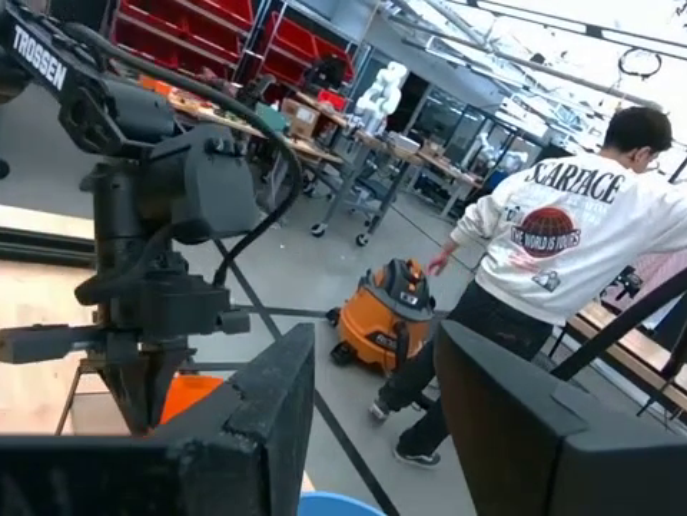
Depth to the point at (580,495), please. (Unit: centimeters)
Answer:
5.5 centimeters
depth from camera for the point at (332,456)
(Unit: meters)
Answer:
1.901 meters
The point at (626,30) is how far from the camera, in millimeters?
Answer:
3999 millimeters
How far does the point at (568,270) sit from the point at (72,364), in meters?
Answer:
1.448 meters
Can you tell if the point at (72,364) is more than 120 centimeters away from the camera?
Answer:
no
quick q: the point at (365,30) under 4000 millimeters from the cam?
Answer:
no
